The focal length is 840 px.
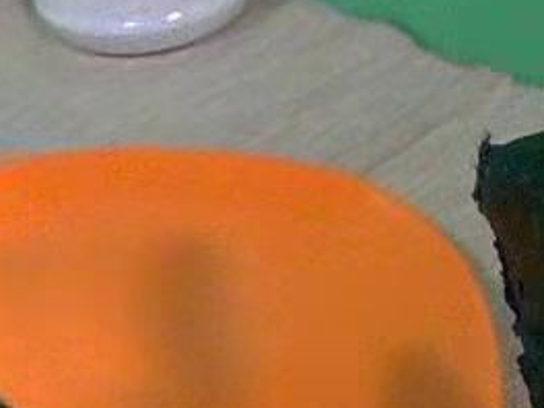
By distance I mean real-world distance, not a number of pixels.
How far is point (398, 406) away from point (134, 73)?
0.196m

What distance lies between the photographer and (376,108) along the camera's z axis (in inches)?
12.60

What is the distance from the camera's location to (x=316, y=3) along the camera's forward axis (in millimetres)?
383

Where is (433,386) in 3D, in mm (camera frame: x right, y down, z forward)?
(38, 43, 216)

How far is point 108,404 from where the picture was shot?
0.225 m

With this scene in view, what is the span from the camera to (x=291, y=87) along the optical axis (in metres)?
0.336

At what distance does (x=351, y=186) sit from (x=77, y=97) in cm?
13.6

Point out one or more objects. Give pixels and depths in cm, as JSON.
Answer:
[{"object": "plate", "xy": [202, 289], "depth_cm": 25.0}]

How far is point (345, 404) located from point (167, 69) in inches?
7.27

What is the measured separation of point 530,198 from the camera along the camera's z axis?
0.303ft

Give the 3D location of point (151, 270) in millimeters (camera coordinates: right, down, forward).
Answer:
(-37, 20, 258)

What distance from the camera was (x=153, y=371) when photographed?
0.758ft

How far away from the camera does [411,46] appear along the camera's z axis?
0.350 meters

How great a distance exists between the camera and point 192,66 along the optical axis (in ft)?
1.160
